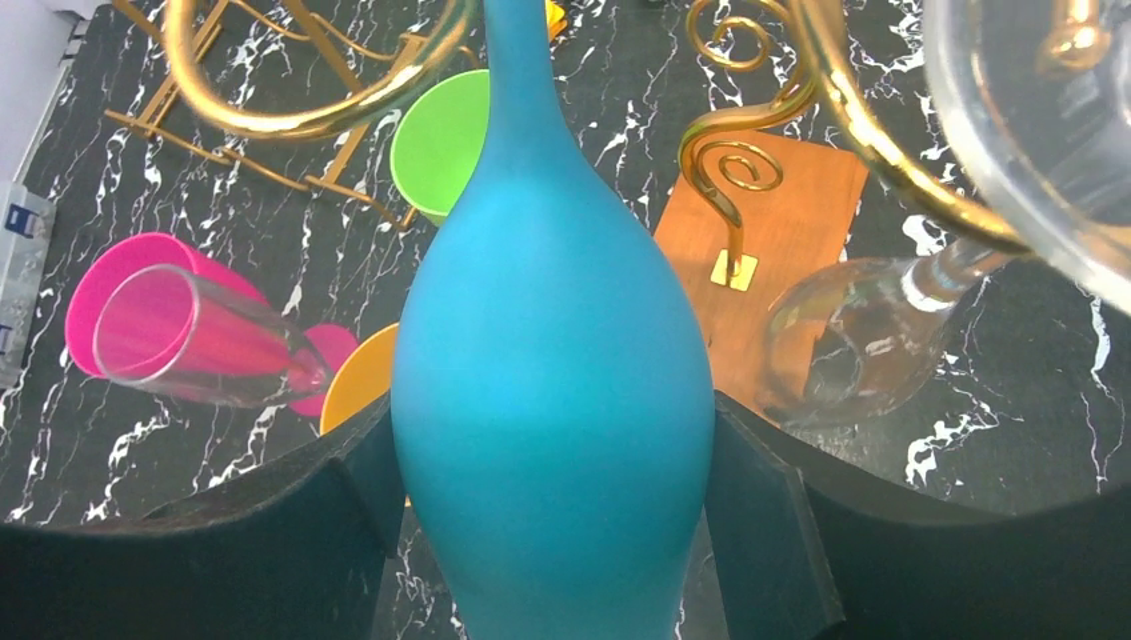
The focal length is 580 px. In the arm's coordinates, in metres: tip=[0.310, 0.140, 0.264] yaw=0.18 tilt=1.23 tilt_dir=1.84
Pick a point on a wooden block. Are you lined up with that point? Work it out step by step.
Wooden block: pixel (799, 214)
Going straight down, the gripper lands at: (559, 399)
Gap right in the image ~ 0.109 m
Gap up in the image ~ 0.166 m
Image right, in the arm's axes = (cos(yaw), sin(yaw)) = (cos(0.18), sin(0.18)) = (0.984, 0.179)
Image up, in the arm's axes = (-sin(yaw), cos(yaw)) = (-0.179, 0.984)
Move = gap right * image right + gap up * image up = 0.109 * (0.984, 0.179) + 0.166 * (-0.179, 0.984) = (0.078, 0.183) m
New position = tip + move = (0.310, 0.140) + (0.078, 0.183) = (0.388, 0.323) m
Length of the move = sqrt(0.078**2 + 0.183**2) = 0.199 m
Lined up (within 0.02 m)? 0.199 >= 0.02, so no
